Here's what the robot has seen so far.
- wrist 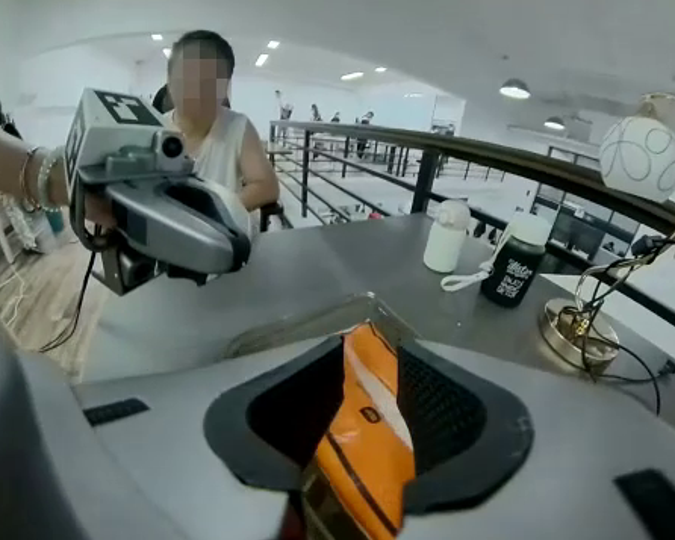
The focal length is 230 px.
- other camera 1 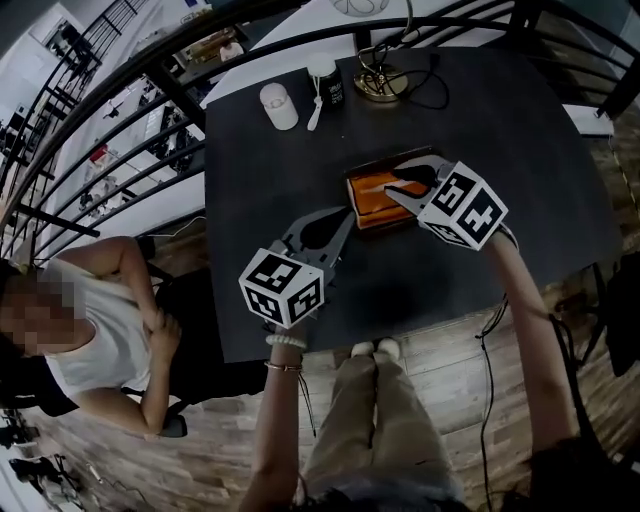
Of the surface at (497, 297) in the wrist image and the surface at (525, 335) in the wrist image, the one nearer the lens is the surface at (525, 335) in the wrist image.
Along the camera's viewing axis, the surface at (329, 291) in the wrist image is 36 cm out.
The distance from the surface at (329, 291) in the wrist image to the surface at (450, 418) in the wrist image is 29 cm.
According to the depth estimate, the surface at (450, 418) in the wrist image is 7 cm from the camera.
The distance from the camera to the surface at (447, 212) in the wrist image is 36 cm.
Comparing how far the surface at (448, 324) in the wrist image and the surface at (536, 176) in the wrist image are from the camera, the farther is the surface at (536, 176) in the wrist image.
